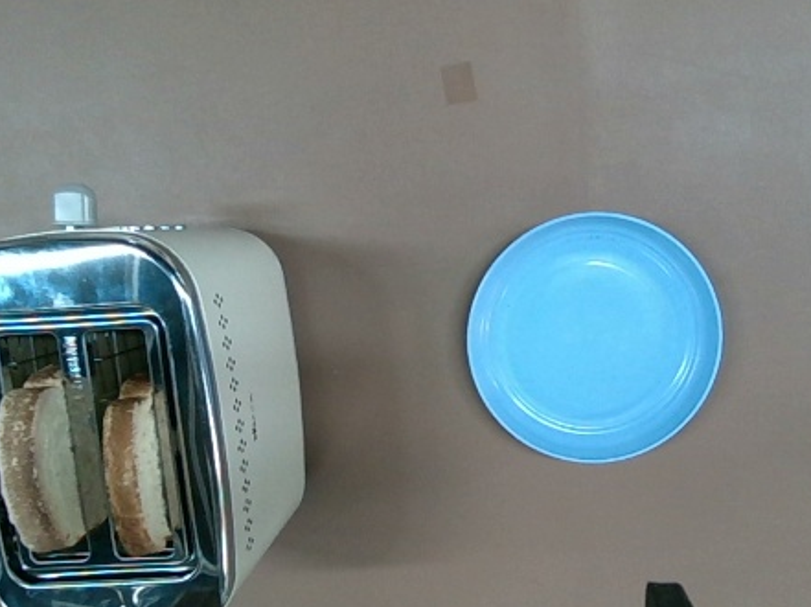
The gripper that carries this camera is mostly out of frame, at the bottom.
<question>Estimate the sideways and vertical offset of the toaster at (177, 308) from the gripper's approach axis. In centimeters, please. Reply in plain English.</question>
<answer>In the end effector's frame, pointing the fingers straight at the toaster at (177, 308) calls for a shift of 16.3 cm to the left and 5.4 cm up.</answer>
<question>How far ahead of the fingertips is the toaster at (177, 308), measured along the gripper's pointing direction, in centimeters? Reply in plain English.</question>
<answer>The approach depth from the fingertips to the toaster at (177, 308) is about 24.2 cm.</answer>
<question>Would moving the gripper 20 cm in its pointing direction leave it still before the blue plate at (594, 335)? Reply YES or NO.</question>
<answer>YES</answer>
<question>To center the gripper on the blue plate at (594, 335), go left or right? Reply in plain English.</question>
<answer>Relative to my fingers, the blue plate at (594, 335) is on my right.</answer>
